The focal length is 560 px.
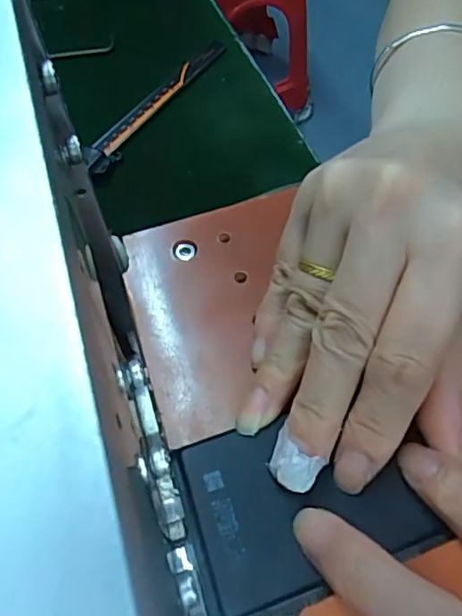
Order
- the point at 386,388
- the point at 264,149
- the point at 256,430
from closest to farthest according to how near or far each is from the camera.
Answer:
the point at 386,388
the point at 256,430
the point at 264,149

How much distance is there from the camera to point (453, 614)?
13.6 centimetres

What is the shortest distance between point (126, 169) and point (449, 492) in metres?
0.311

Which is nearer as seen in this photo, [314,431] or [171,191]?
[314,431]

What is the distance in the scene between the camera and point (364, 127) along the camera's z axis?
4.858 feet

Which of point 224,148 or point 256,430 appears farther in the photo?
point 224,148

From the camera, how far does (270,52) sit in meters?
1.550

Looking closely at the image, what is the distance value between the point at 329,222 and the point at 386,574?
9.5 cm

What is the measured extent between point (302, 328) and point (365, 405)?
3.1 centimetres

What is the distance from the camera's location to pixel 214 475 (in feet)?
0.592

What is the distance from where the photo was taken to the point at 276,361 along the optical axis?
0.188 metres

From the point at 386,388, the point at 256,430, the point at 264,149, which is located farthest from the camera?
the point at 264,149

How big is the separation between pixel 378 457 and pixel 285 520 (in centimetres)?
3.3

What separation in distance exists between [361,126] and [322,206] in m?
1.398

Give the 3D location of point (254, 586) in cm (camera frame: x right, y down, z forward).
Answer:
(0.7, 7.5, 16.7)

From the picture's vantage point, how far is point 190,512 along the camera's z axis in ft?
0.587

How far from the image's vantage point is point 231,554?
17.1 cm

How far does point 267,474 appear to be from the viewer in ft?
0.589

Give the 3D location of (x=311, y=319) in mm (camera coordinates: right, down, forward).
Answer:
(26, 3, 183)

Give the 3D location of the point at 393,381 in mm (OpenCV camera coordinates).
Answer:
(46, 20, 160)

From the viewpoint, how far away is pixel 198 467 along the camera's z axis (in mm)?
182
